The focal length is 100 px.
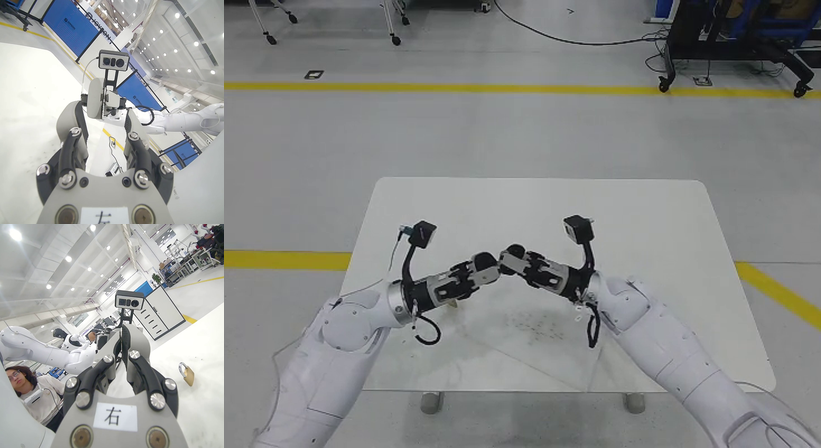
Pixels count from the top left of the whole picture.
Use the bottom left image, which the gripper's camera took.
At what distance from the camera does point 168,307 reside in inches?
73.92

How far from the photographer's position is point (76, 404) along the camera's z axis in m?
0.058

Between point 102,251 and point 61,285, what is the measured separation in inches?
97.12

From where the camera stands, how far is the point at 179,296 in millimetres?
3423

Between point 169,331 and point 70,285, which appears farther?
point 70,285

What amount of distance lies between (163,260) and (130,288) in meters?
2.215

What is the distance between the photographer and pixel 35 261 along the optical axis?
2.976 metres

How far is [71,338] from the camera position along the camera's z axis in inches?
73.74

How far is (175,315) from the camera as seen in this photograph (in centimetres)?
191.7

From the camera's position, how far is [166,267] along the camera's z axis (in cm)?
500.9

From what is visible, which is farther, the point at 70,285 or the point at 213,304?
the point at 70,285

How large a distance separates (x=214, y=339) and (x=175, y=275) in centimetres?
660.7

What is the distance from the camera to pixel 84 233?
3.219m

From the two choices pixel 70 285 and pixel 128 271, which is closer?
pixel 70 285

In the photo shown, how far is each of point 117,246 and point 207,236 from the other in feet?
12.415

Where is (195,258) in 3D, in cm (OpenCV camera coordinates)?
(363.3, -334.9, 375.8)

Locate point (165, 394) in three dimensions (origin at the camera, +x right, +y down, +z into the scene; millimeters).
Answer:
(34, 38, 63)
